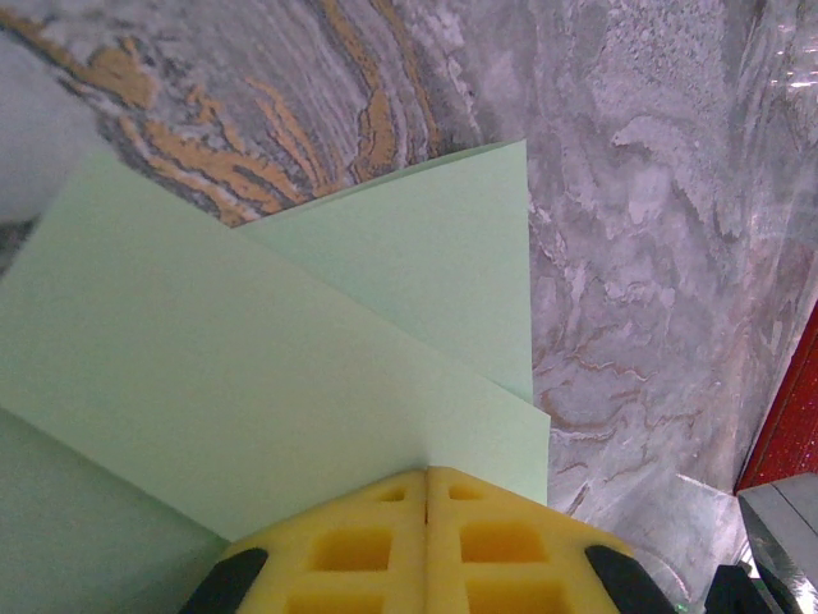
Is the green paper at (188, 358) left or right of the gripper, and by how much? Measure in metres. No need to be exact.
0.03 m to the left.
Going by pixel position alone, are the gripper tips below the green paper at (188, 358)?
Yes.
